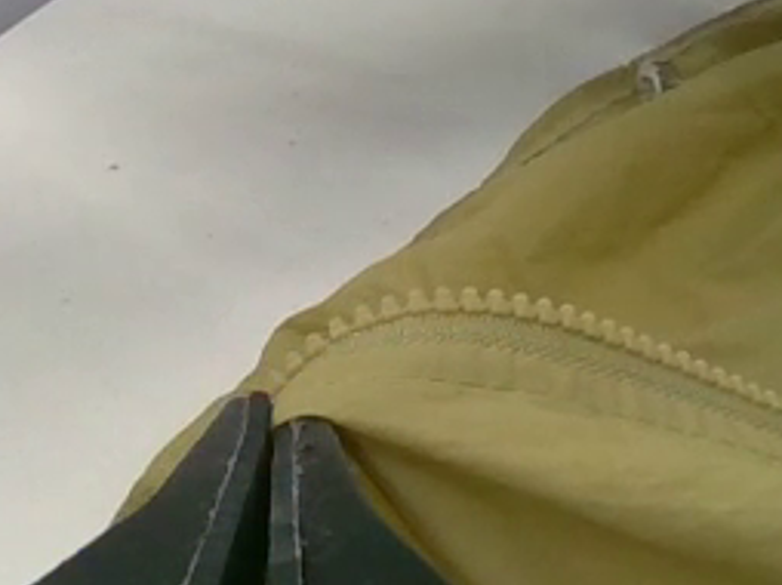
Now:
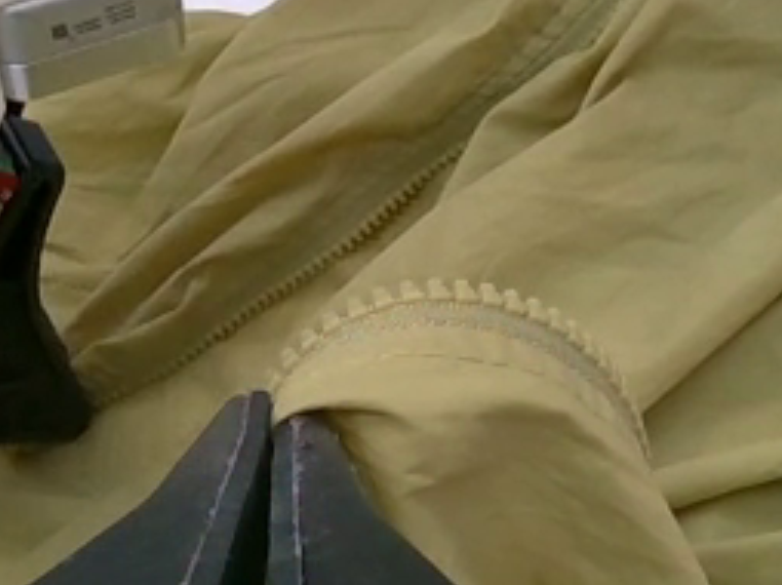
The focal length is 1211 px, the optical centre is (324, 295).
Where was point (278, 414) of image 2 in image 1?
on the gripper
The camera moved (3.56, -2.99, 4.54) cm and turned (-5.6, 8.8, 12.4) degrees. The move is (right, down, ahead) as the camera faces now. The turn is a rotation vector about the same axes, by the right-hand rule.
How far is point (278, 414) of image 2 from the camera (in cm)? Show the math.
Same point in image 1: it moves with the camera, so can't triangulate
Depth ≈ 14.0 cm
